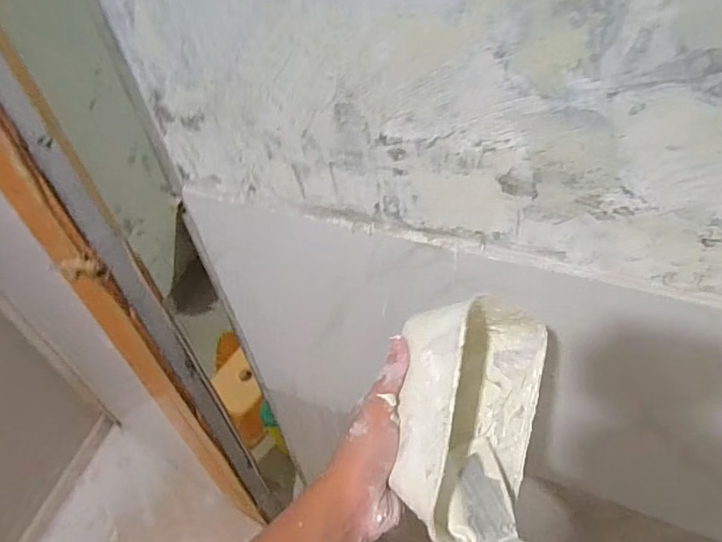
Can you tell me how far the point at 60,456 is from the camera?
1.53 meters

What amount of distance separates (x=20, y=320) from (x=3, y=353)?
99 mm

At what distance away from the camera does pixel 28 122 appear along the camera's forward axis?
0.53 meters

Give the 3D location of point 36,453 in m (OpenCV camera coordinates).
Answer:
(-0.951, 0.536, 1.483)

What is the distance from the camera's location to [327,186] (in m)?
0.56

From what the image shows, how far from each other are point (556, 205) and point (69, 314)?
1.52 meters

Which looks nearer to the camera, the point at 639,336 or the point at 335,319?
the point at 639,336

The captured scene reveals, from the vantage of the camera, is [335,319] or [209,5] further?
[335,319]

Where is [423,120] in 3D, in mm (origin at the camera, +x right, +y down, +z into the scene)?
(57, -136, 459)

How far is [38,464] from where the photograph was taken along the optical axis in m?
1.48

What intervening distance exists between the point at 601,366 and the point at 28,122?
0.68m

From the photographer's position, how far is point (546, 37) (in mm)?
371

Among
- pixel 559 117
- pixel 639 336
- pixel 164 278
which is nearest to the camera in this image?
pixel 559 117

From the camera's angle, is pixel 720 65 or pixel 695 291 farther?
pixel 695 291

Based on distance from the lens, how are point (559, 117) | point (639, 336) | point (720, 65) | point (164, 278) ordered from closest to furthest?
point (720, 65)
point (559, 117)
point (639, 336)
point (164, 278)

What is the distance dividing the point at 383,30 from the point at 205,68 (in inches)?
8.15

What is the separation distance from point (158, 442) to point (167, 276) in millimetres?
670

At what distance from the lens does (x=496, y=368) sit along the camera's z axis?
43.8 centimetres

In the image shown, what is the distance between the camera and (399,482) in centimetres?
37.4

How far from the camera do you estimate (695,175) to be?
393 millimetres

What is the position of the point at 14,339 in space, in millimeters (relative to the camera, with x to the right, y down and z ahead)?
(-969, 192, 1427)

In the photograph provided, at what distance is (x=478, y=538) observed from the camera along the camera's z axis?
0.36 m

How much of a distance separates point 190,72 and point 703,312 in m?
0.56
